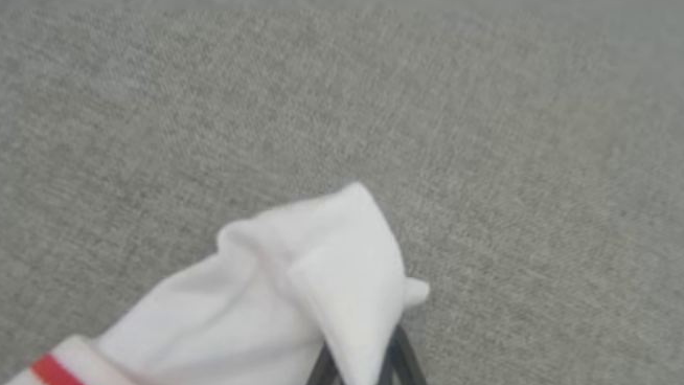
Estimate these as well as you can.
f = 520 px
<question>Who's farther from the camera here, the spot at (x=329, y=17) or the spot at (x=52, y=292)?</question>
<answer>the spot at (x=329, y=17)</answer>
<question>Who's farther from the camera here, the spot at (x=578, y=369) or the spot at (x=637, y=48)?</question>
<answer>the spot at (x=637, y=48)</answer>
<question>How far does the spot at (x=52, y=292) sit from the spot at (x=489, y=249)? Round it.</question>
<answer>3in</answer>
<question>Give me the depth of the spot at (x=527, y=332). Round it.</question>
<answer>4in</answer>
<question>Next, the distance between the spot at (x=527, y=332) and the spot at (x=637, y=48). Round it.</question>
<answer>4in</answer>
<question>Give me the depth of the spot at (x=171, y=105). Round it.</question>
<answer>4in</answer>
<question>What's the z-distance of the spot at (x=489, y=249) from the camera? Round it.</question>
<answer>4in</answer>
